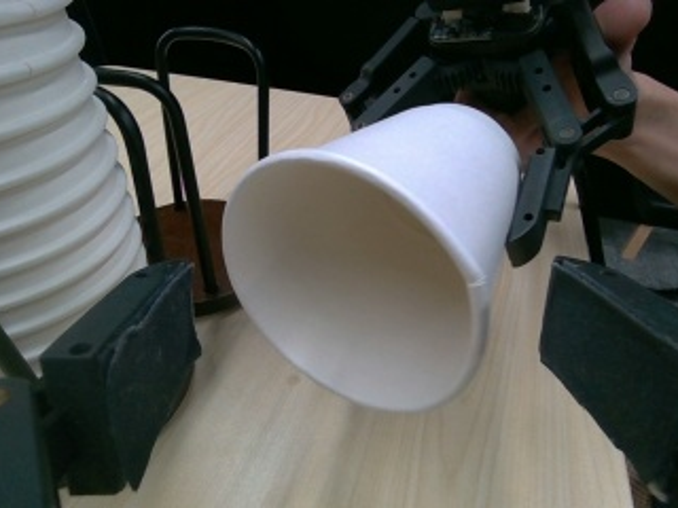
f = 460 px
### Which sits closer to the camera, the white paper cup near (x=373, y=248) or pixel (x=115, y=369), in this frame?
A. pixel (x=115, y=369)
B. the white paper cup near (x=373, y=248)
A. pixel (x=115, y=369)

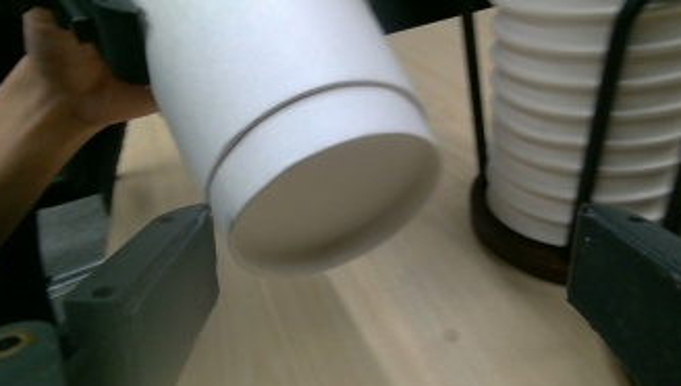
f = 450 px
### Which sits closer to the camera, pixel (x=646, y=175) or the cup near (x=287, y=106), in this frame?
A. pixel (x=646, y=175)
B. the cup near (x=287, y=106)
B. the cup near (x=287, y=106)

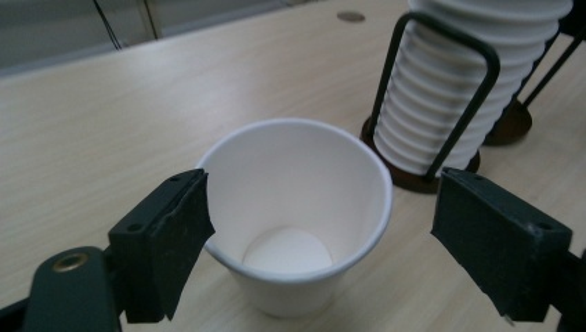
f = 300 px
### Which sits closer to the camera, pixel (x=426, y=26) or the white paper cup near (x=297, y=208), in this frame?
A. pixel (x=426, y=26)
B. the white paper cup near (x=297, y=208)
A. pixel (x=426, y=26)

